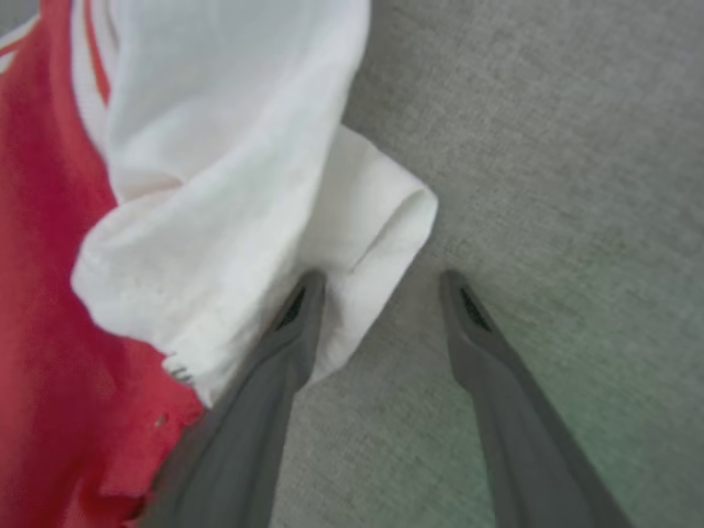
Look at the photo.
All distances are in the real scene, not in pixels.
measured distance pixel <488, 159> to pixel <379, 37>: 4.3 centimetres
pixel <579, 306> z distance from camera: 8.4 centimetres
sensor-to-pixel <488, 159> distance: 8.7 centimetres
pixel <425, 359> camera range: 9.3 centimetres
distance from camera to pixel <553, 308>: 8.5 centimetres
true distance pixel <425, 359> to pixel <361, 263>: 3.0 centimetres
dist pixel <553, 308> to pixel <579, 306>: 0.6 centimetres
pixel <379, 37> distance from viewpoint: 9.2 centimetres
